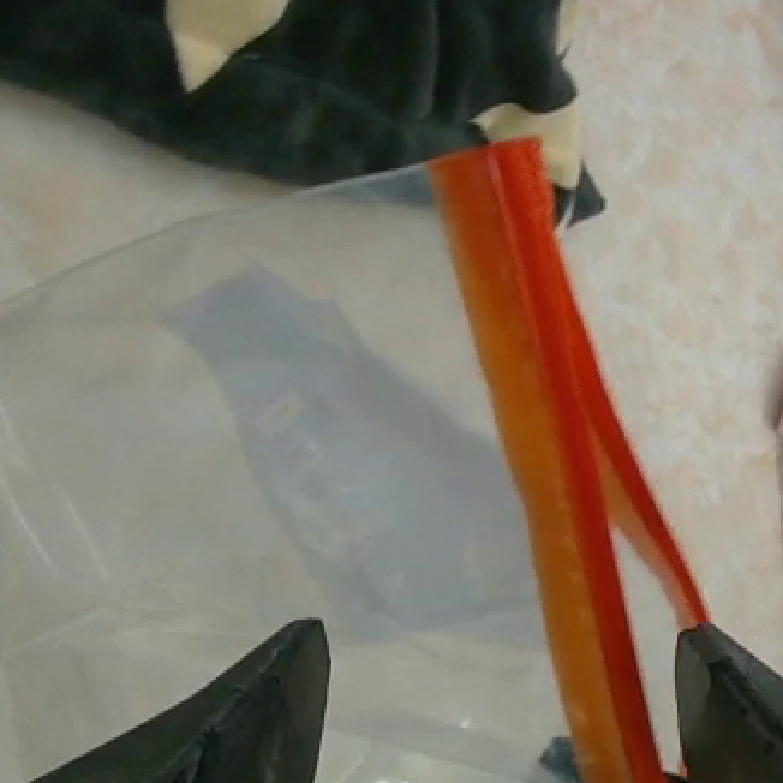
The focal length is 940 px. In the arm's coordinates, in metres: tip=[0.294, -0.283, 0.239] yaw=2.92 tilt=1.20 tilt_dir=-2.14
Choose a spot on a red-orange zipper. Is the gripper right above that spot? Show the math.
Red-orange zipper: at (546, 479)
Where the gripper would land: (503, 648)
Gap right in the picture ≈ -0.012 m, after correcting for the viewing angle (in raw pixels, the point is right of the landing spot)
Gap up in the picture ≈ 0.021 m
Picture right, in the arm's axes = (cos(yaw), sin(yaw)) = (cos(2.92), sin(2.92)) = (-0.976, 0.220)
Picture up, in the arm's axes = (-sin(yaw), cos(yaw)) = (-0.220, -0.976)
Move = gap right · picture right + gap up · picture up = -0.012 · (-0.976, 0.220) + 0.021 · (-0.220, -0.976) = (0.007, -0.023) m
Target = tip + move = (0.294, -0.283) + (0.007, -0.023) = (0.301, -0.306) m
Distance to move = √(0.007² + (-0.023)²) = 0.024 m
Lined up (within 0.02 m)? 0.024 ≥ 0.02, so no
